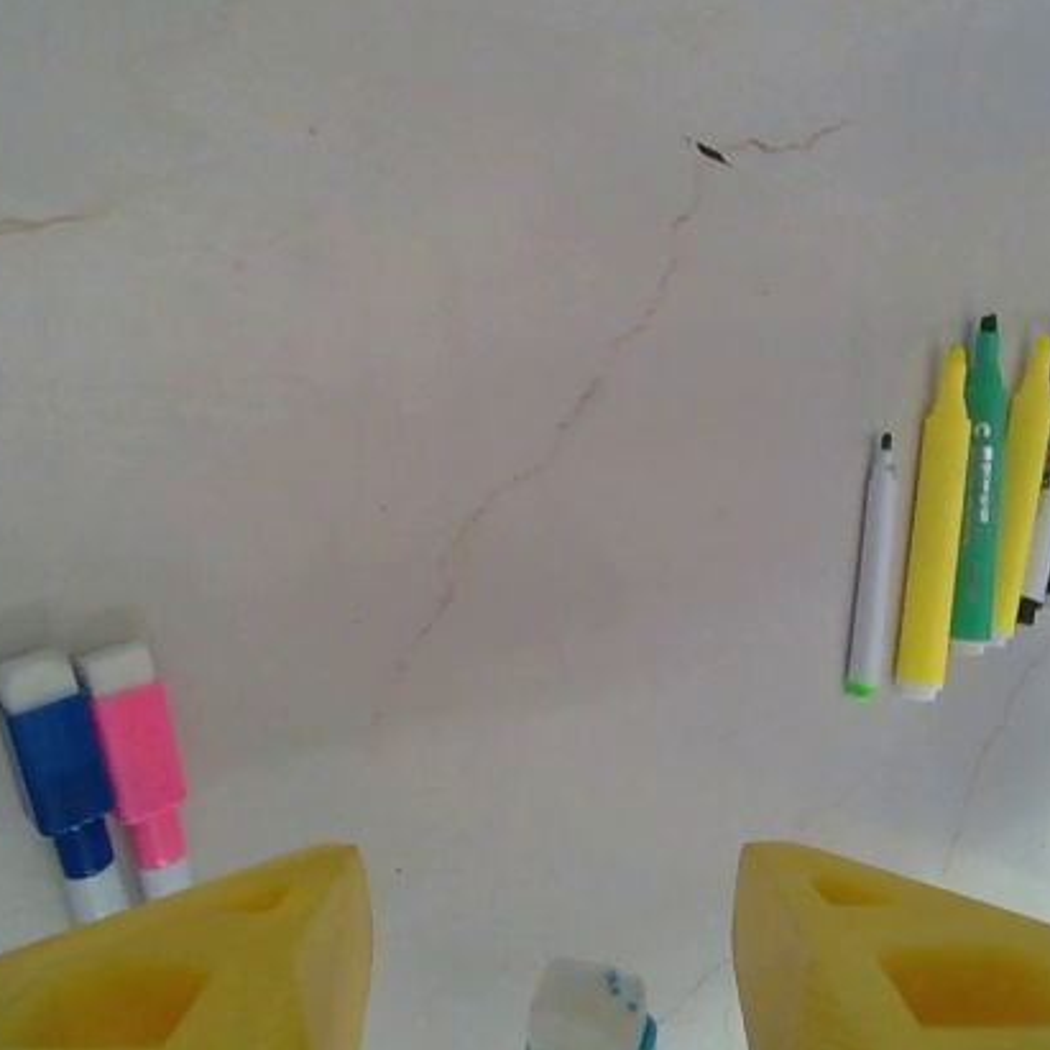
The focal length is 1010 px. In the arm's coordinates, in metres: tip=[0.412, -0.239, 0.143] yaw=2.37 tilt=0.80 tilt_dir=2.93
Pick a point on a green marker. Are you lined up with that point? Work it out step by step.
Green marker: pixel (984, 387)
Going straight down, the gripper lands at: (140, 692)
Gap right in the image ≈ 0.296 m
Gap up in the image ≈ 0.064 m
Image right, in the arm's axes = (cos(yaw), sin(yaw)) = (cos(2.37), sin(2.37)) = (-0.717, 0.697)
Image up, in the arm's axes = (-sin(yaw), cos(yaw)) = (-0.697, -0.717)
Move = gap right × image right + gap up × image up = 0.296 × (-0.717, 0.697) + 0.064 × (-0.697, -0.717) = (-0.257, 0.160) m
New position = tip + move = (0.412, -0.239) + (-0.257, 0.160) = (0.155, -0.079) m
Distance to move = √((-0.257)² + 0.160²) = 0.303 m
Lined up (within 0.02 m)? 0.303 ≥ 0.02, so no
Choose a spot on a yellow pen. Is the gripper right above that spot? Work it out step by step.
Yellow pen: pixel (946, 443)
Going straight down, the gripper lands at: (140, 692)
Gap right in the image ≈ 0.273 m
Gap up in the image ≈ 0.044 m
Image right, in the arm's axes = (cos(yaw), sin(yaw)) = (cos(2.37), sin(2.37)) = (-0.717, 0.697)
Image up, in the arm's axes = (-sin(yaw), cos(yaw)) = (-0.697, -0.717)
Move = gap right × image right + gap up × image up = 0.273 × (-0.717, 0.697) + 0.044 × (-0.697, -0.717) = (-0.226, 0.159) m
New position = tip + move = (0.412, -0.239) + (-0.226, 0.159) = (0.186, -0.080) m
Distance to move = √((-0.226)² + 0.159²) = 0.276 m
Lined up (within 0.02 m)? 0.276 ≥ 0.02, so no
